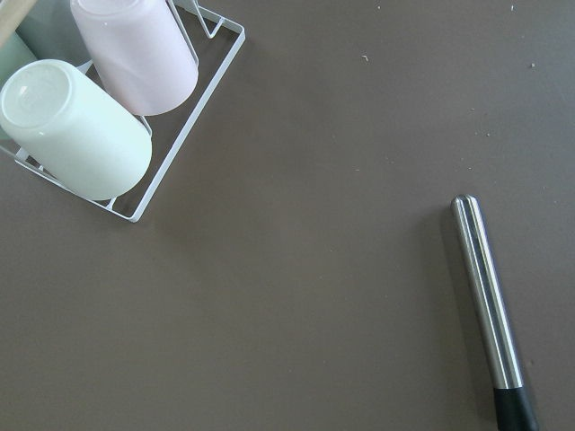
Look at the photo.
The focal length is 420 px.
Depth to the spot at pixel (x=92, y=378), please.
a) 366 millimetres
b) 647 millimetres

a

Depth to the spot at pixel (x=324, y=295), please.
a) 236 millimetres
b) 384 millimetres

b

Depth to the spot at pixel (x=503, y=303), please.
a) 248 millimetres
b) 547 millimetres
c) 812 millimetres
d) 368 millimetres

d

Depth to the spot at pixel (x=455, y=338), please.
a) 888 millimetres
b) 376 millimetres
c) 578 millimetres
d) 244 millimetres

b

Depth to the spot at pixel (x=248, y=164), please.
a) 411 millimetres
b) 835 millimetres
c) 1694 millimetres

a

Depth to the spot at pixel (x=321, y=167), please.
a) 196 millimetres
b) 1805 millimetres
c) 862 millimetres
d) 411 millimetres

d

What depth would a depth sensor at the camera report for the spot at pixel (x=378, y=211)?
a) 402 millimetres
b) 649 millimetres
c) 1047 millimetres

a

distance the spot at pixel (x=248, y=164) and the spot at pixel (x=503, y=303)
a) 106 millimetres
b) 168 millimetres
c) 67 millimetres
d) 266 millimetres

d

